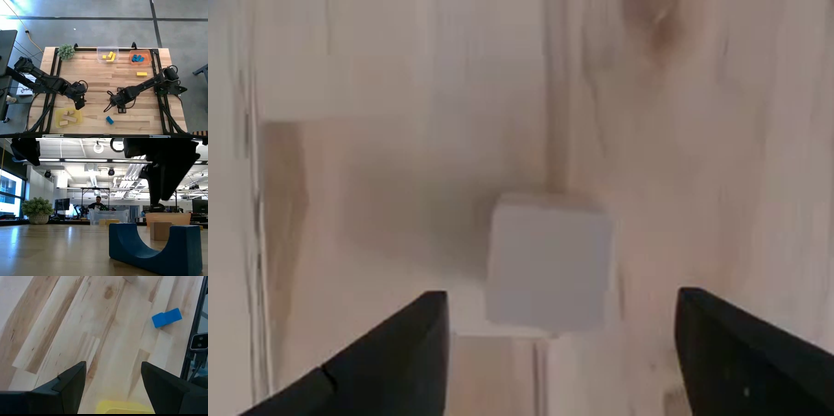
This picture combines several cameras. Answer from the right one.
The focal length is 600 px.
Q1. If I wanted my jaws lined up with the plain wood cube at pixel x=547, y=261, how far would I slide sideways?
A1. left: 0.2 centimeters

Q2. How far should I advance the hand so its fingertips are level with the plain wood cube at pixel x=547, y=261?
A2. about 3.7 centimeters

